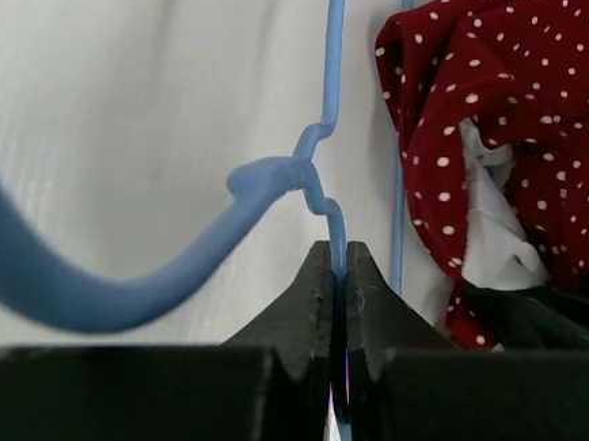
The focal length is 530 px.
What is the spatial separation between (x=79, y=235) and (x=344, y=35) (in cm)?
12.3

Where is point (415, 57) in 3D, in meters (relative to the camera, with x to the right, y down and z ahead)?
(0.047, -0.063, 0.200)

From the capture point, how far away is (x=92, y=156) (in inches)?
7.51

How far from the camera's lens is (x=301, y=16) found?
20.5 centimetres

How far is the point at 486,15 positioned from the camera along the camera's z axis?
0.669 feet

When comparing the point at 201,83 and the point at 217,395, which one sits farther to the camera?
the point at 201,83

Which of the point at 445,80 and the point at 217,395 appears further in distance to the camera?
the point at 445,80

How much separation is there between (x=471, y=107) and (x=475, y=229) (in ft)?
0.15

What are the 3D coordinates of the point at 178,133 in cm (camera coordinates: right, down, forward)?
(-4.2, -3.1, 19.7)

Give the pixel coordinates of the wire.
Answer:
(334, 42)

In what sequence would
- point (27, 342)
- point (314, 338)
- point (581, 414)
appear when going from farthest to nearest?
point (27, 342) > point (314, 338) > point (581, 414)

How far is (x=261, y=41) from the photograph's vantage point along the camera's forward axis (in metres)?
0.20

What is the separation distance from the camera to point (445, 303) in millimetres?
224

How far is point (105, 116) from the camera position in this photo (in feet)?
0.63

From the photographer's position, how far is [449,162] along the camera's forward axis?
0.646ft

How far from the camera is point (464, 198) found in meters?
0.20

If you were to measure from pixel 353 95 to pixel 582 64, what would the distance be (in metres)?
0.10

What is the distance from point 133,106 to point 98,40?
0.083 ft
